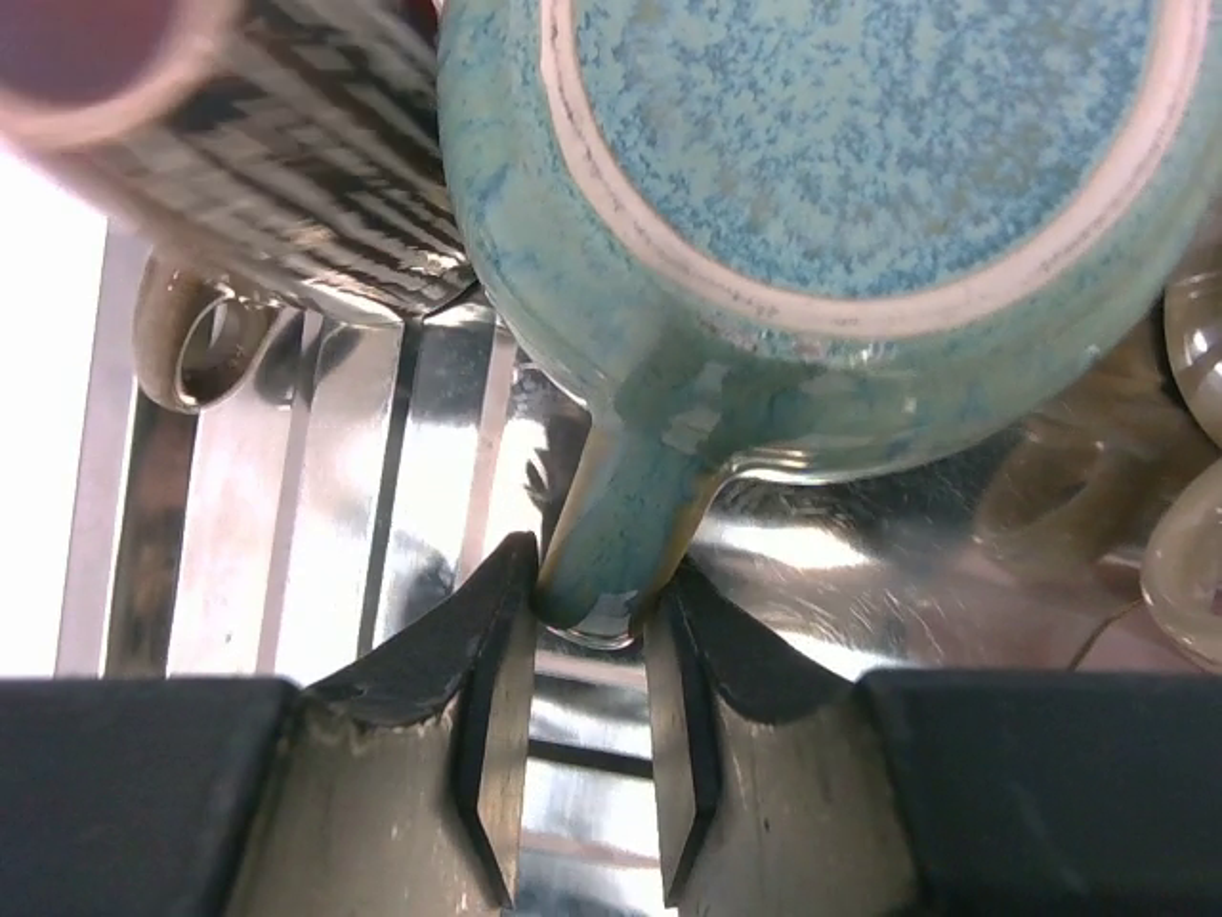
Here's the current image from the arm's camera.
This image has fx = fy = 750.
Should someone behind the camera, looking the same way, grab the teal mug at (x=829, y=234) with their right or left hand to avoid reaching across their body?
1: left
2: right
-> 2: right
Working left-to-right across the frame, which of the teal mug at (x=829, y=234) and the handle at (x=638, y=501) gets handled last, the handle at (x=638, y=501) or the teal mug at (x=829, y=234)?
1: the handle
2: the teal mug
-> 2: the teal mug
